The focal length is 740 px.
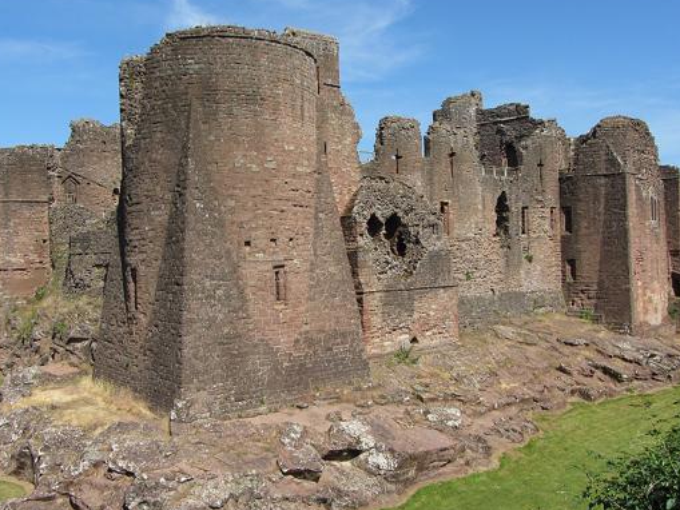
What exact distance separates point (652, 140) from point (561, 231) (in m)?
5.19

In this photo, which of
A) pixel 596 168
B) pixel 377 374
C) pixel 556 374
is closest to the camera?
pixel 377 374

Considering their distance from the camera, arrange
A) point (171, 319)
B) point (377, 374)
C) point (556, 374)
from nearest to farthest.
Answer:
point (171, 319) < point (377, 374) < point (556, 374)

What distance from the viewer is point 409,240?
68.8 feet

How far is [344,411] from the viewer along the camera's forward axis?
15.8 meters

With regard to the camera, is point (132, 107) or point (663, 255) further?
point (663, 255)

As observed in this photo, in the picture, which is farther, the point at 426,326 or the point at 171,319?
the point at 426,326

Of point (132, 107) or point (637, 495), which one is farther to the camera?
point (132, 107)

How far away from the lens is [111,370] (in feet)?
53.7

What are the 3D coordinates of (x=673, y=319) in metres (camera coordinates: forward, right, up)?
(30.83, 13.79, -2.68)

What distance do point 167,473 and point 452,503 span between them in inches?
207

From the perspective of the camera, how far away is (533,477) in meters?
15.4

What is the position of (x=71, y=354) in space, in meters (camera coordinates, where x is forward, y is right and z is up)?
(21.44, -7.80, -2.89)

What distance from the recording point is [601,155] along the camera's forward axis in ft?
90.5

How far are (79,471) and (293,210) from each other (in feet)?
22.1

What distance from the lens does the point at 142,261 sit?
15577 millimetres

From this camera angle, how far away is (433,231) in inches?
835

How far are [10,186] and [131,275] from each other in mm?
14025

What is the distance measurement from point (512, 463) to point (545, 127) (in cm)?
1571

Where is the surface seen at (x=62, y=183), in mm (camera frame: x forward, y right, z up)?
(28015, -10538, 2711)

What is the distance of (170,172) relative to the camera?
50.0 feet

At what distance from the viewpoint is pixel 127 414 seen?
48.4ft

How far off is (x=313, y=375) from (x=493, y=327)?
10.2 m
